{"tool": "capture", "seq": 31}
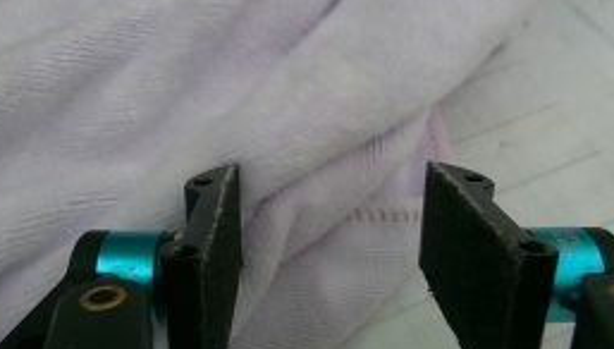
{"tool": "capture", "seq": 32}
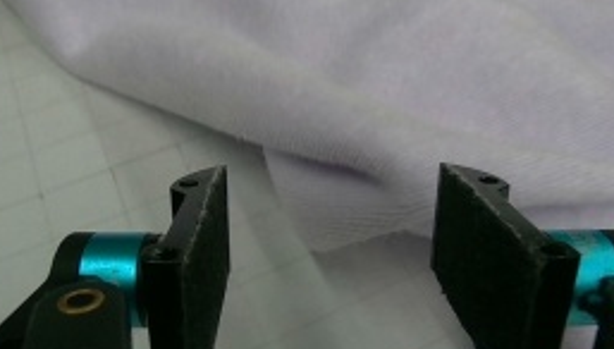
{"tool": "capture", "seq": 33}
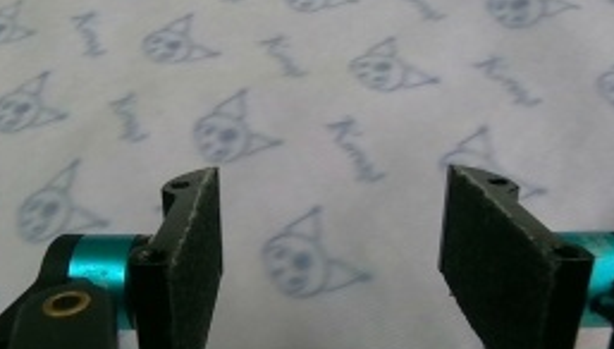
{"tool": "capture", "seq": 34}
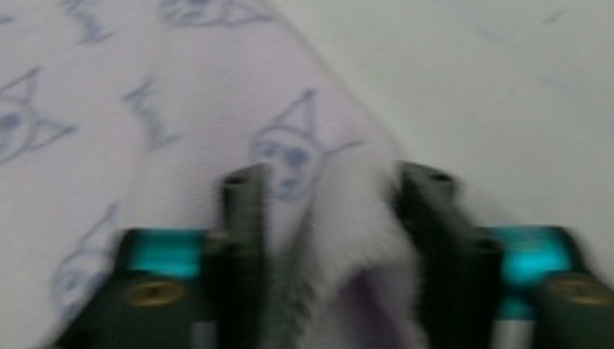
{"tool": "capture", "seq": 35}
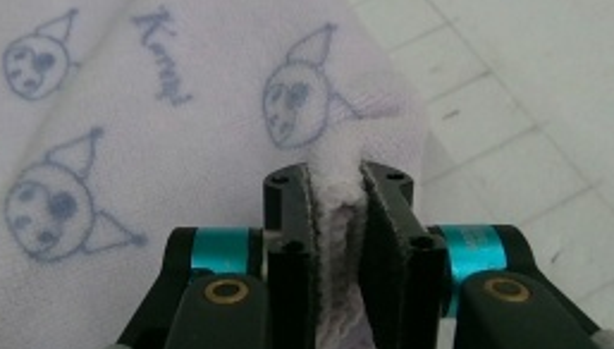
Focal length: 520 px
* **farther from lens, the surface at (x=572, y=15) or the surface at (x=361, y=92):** the surface at (x=572, y=15)
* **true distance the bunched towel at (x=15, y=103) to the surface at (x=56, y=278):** 0.064 meters
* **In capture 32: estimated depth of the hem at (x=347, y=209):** 0.167 meters
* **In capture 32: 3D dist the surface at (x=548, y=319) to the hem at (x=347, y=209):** 0.097 meters
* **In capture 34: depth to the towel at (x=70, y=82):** 0.170 meters
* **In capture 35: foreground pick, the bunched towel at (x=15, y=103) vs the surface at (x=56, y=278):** the surface at (x=56, y=278)
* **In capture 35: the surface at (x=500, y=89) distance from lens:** 0.135 meters
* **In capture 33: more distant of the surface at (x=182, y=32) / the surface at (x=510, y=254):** the surface at (x=182, y=32)
